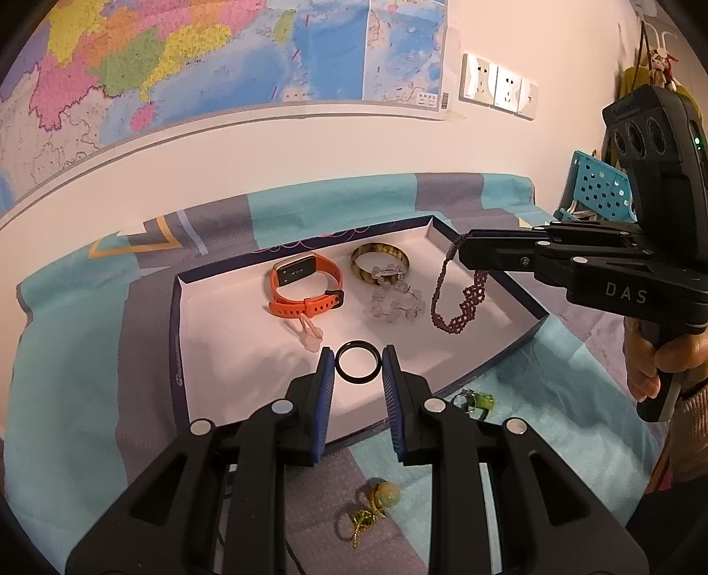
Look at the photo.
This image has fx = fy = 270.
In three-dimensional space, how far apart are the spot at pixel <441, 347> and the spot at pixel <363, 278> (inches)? Somewhere around 4.0 in.
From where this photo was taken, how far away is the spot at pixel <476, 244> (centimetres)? Roughly 13.8 cm.
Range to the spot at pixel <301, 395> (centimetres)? Around 8.8 cm.
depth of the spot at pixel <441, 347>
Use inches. I'd estimate 8.3 in.
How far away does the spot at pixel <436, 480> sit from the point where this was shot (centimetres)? The camera is 5.4 cm from the spot at pixel <436, 480>.
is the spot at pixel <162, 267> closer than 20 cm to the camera no
